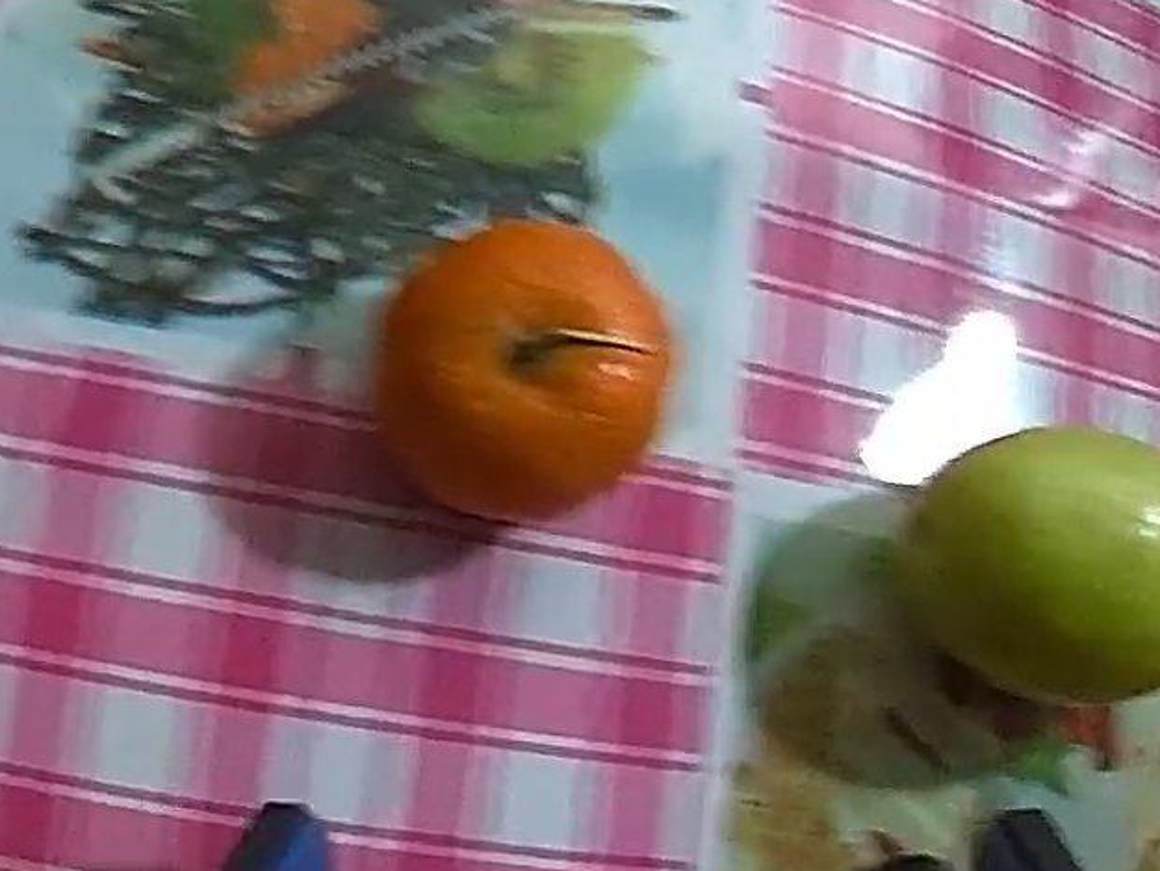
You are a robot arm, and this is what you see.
If the green fruit at (1073, 561) started tipping sideways toward the small orange at (528, 353), which side of the green fruit at (1073, 561), left or right as the camera sees it, would need a brace? left
With only rightward moves allowed in the camera's view, which of the small orange at (528, 353) or the green fruit at (1073, 561) should be moved to close the gap between them? the small orange
